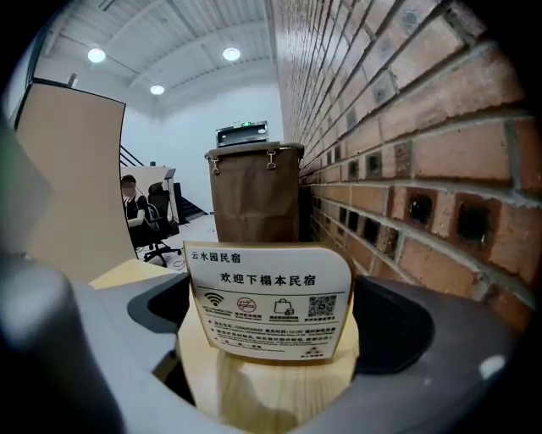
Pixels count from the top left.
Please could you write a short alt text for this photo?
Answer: A wide-angle view of a white sign with Chinese text between two gripper fingers, with a brick wall and a tall brown container behind it.
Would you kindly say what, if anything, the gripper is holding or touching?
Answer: A white sign printed with Chinese text is between the gripper's two black fingertips, and appears to be held by them.
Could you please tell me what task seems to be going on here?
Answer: Handling a small printed sign
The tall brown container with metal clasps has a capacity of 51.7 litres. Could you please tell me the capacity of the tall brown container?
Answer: 51.7 litres
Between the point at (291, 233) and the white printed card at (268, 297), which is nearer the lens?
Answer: white printed card at (268, 297)
